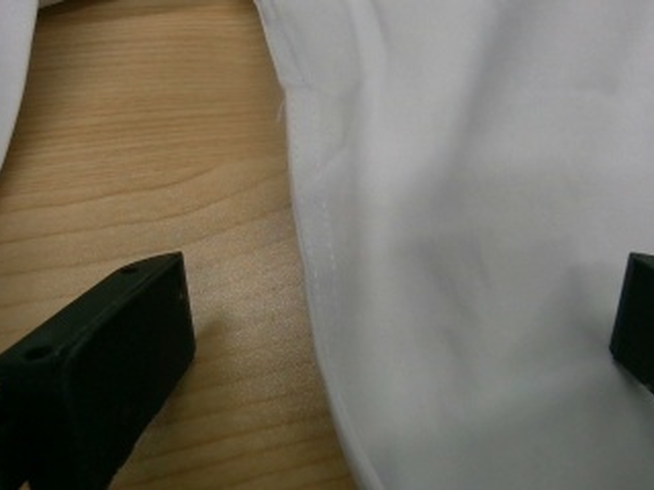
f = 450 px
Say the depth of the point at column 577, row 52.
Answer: About 13.2 centimetres
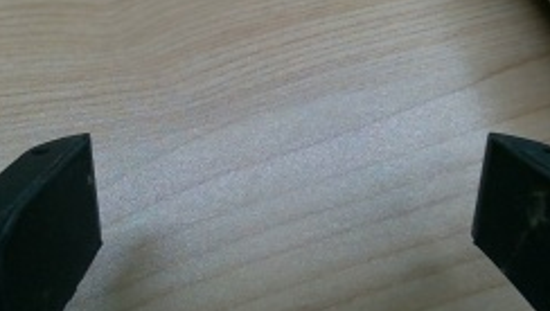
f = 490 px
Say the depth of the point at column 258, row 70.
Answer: About 13.2 centimetres
